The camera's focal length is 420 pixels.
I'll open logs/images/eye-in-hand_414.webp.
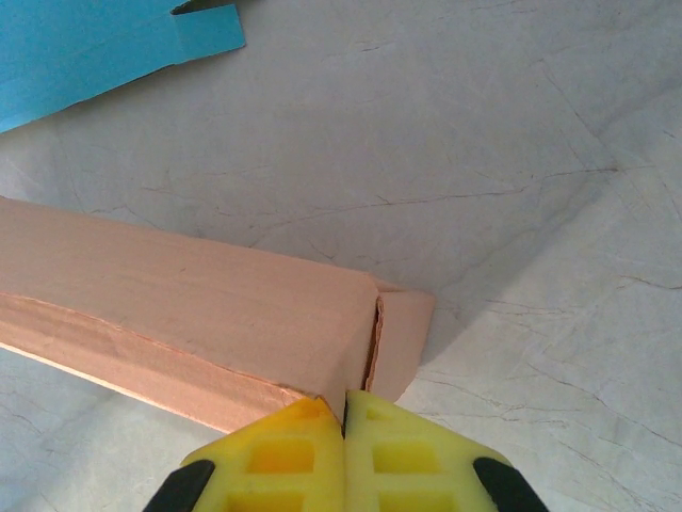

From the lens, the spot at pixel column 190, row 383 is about 11.4cm away.
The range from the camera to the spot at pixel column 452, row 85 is 19.7cm.
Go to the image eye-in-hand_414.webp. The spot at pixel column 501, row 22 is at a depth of 19.1cm.
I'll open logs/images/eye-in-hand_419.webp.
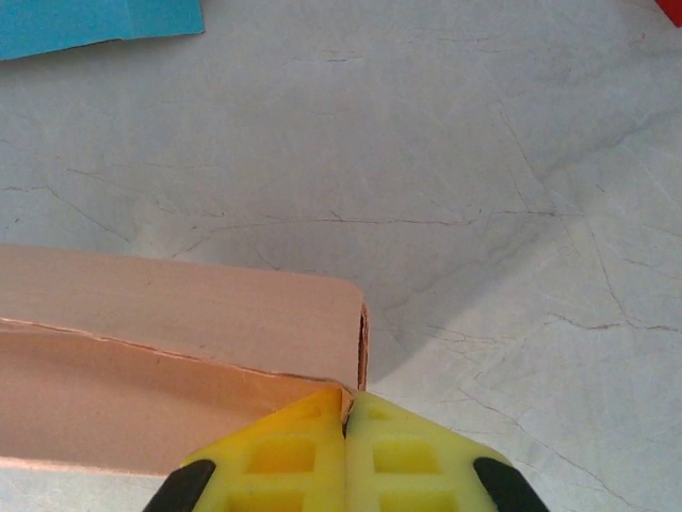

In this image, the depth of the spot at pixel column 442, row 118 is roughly 19.7cm.
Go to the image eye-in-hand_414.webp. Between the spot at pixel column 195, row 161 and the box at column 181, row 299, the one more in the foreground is the box at column 181, row 299.
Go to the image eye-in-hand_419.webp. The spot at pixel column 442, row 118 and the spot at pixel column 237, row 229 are 11.4cm apart.
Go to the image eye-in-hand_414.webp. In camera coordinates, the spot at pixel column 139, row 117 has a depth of 25.9cm.
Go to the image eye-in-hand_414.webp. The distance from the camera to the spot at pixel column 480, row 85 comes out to 19.3cm.
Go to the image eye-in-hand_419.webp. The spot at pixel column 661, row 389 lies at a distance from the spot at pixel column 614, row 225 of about 7.3cm.
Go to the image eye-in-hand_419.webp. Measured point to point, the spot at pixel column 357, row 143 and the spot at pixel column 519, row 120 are 7.5cm apart.
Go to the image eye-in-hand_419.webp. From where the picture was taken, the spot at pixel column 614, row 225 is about 18.3cm away.
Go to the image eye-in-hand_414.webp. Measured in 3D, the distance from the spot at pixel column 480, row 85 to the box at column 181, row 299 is 16.1cm.
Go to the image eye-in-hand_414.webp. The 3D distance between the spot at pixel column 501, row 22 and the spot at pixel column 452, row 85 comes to 3.5cm.
